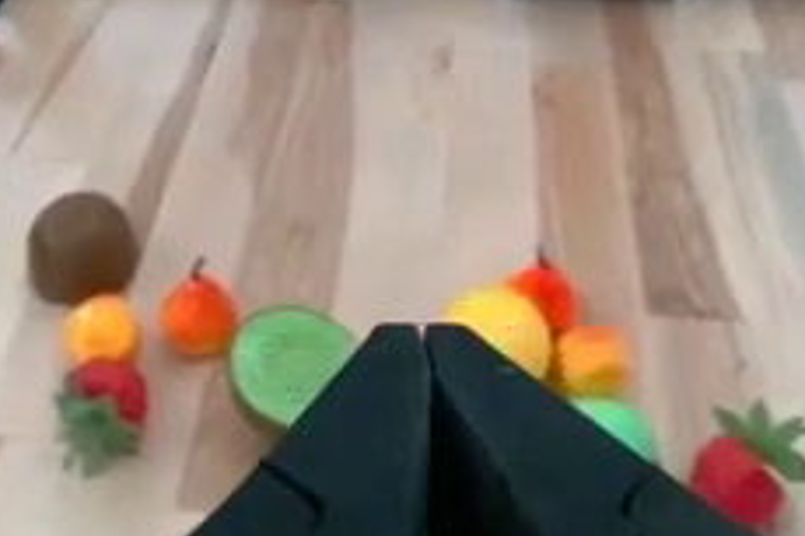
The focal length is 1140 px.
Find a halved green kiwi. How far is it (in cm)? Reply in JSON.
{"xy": [295, 345], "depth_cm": 42.2}
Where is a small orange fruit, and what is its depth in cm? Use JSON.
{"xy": [99, 324], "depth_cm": 44.4}
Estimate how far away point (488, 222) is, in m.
0.527
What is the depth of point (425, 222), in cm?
52.8
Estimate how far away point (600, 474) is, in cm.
7.2
